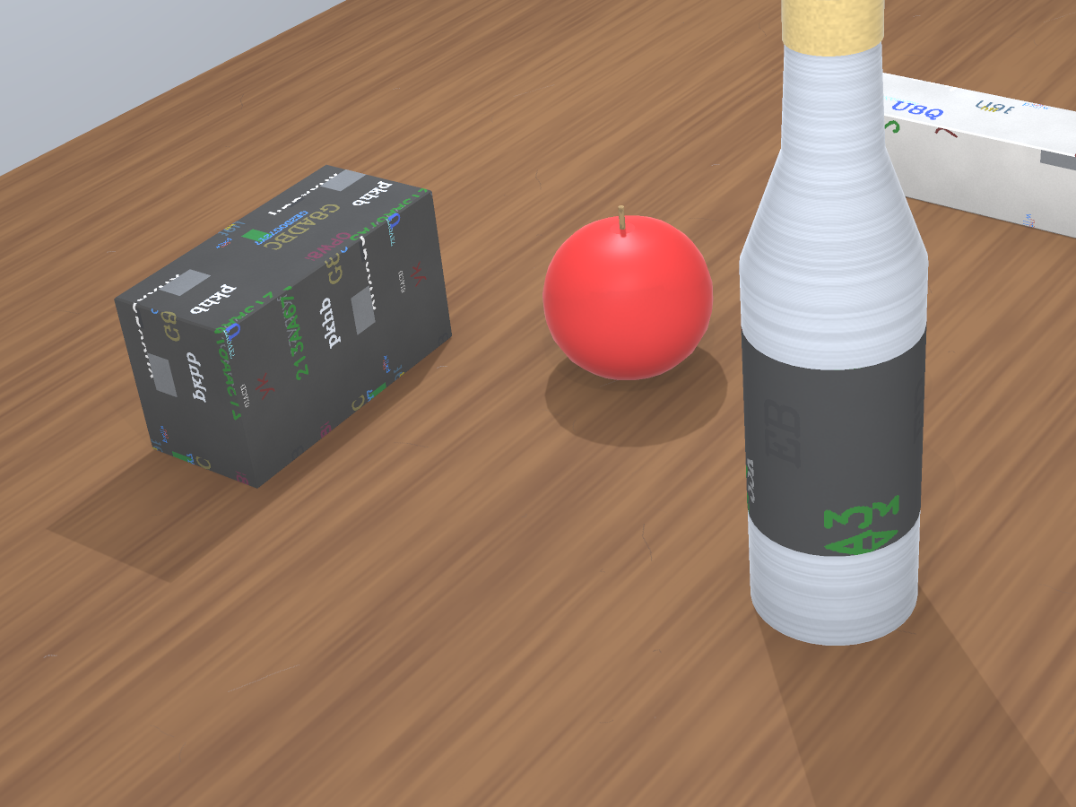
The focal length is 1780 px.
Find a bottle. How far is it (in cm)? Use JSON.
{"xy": [833, 346], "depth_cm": 55.5}
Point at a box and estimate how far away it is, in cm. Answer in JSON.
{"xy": [286, 322], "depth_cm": 72.1}
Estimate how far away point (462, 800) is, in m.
0.578
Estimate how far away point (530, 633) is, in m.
0.643
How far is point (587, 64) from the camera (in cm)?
107.1
